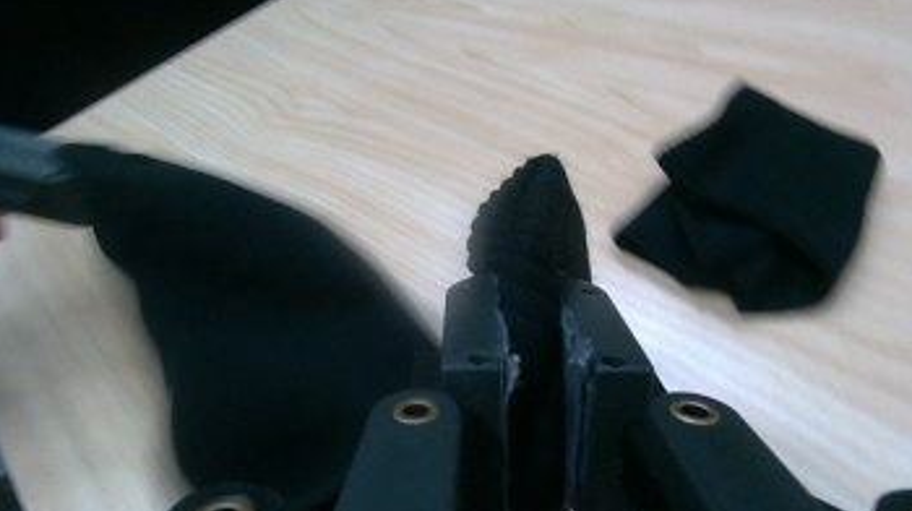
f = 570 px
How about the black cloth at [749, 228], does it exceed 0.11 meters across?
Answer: no
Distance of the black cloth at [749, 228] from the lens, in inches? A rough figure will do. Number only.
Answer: 9
